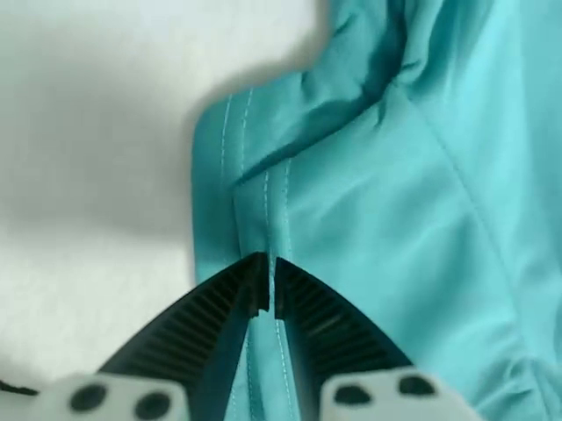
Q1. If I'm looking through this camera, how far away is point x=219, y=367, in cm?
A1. 9.3 cm from the camera.

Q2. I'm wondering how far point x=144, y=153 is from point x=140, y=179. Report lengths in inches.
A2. Around 0.3 in.

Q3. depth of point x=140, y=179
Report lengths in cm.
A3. 11.9 cm from the camera.

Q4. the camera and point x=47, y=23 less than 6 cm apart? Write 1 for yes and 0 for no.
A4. 0

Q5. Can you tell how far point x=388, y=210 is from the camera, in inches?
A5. It's 5.3 in away.

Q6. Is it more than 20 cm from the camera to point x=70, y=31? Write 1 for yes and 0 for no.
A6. 0

